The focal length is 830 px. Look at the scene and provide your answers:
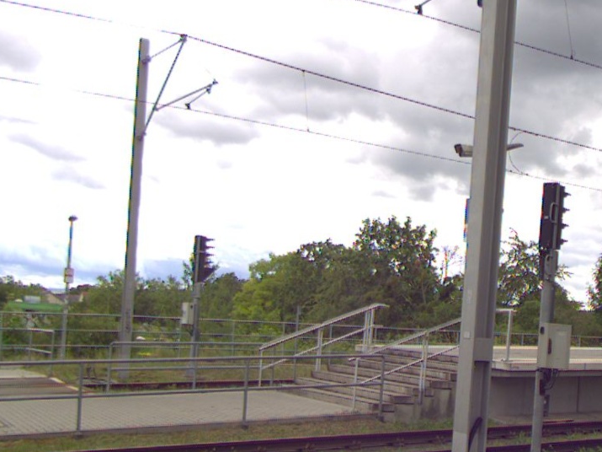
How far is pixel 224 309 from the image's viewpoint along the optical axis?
30843 millimetres

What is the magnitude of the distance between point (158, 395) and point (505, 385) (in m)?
6.33

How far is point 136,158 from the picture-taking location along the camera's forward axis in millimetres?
20046

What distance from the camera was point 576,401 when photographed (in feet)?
52.3

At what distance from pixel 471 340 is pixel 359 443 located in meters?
3.10

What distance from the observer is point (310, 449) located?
36.7 ft

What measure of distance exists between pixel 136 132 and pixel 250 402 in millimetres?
8491

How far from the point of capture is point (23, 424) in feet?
37.3

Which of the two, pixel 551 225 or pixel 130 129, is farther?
pixel 130 129

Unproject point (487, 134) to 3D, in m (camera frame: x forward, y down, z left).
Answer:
(9.59, -1.01, -2.17)

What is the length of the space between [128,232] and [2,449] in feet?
31.7

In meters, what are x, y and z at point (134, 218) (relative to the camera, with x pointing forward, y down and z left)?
(20.09, -0.12, 3.86)

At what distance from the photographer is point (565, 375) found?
624 inches

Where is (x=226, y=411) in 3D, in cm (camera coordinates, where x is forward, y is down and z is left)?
(1257, 272, 112)

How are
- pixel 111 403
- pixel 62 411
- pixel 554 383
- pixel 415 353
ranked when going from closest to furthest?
pixel 62 411
pixel 111 403
pixel 415 353
pixel 554 383

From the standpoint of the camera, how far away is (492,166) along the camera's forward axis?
9.60 metres

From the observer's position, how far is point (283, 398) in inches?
557

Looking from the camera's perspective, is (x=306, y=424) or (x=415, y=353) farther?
(x=415, y=353)

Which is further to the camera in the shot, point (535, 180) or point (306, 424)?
point (306, 424)

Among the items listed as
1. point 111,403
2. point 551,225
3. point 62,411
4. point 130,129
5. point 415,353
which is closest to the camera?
point 551,225

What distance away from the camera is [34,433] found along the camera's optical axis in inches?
438

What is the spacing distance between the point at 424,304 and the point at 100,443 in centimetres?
5909

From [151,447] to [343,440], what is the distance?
2771 millimetres
